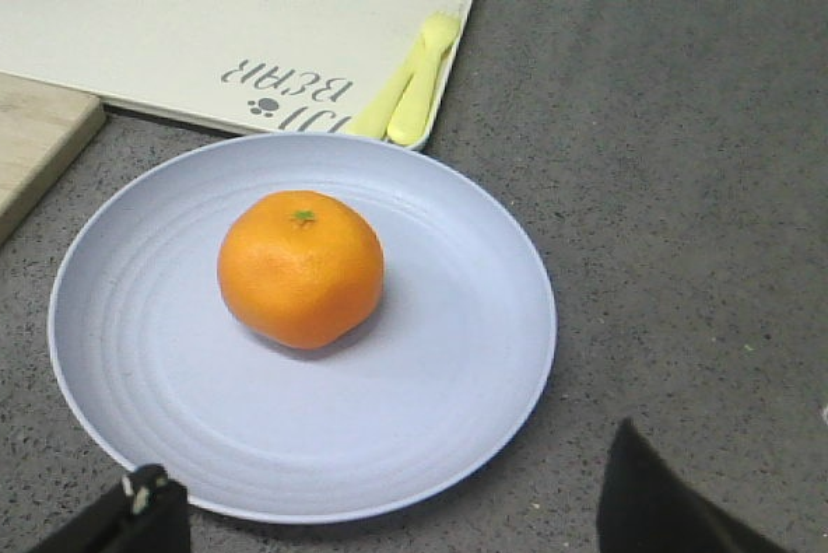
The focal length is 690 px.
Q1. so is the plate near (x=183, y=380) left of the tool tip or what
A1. yes

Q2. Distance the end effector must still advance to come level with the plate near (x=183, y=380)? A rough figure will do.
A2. Approx. 19 centimetres.

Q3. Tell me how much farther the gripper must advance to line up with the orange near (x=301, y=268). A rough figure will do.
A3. Roughly 18 centimetres ahead of the tips.

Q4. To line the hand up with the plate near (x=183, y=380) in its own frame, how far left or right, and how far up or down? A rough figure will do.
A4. Move 9 centimetres left and 6 centimetres down.

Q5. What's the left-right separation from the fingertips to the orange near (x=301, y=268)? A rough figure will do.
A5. Roughly 4 centimetres left for the orange near (x=301, y=268).

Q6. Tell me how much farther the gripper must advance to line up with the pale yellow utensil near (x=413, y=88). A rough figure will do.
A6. 38 centimetres along the approach axis.

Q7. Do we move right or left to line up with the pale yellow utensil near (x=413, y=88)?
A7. Hmm, right.

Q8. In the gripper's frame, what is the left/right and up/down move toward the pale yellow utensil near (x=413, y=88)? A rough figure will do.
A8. Move 2 centimetres right and 5 centimetres up.

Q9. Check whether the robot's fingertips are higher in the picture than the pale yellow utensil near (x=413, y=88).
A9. No.

